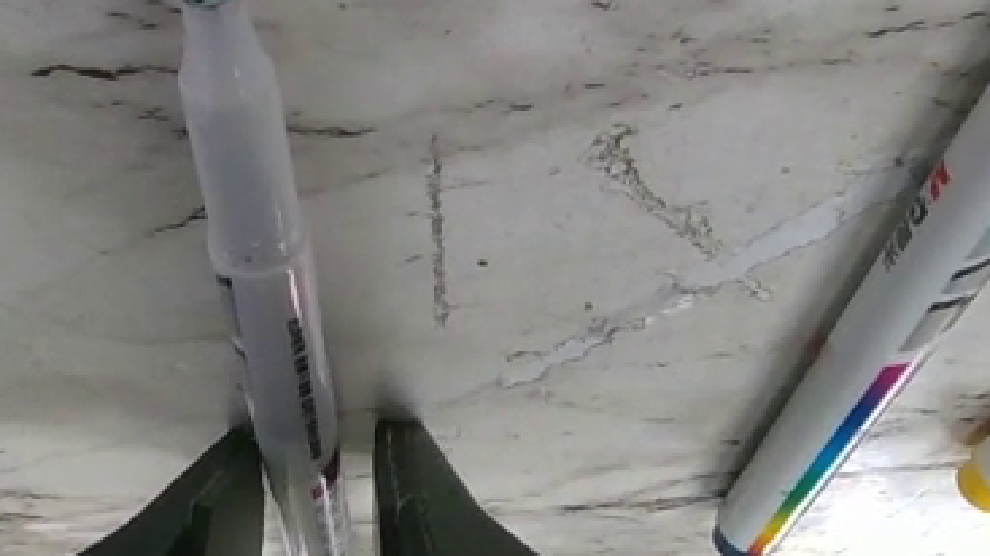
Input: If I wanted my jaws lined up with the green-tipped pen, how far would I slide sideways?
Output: 0.3 centimetres to the left.
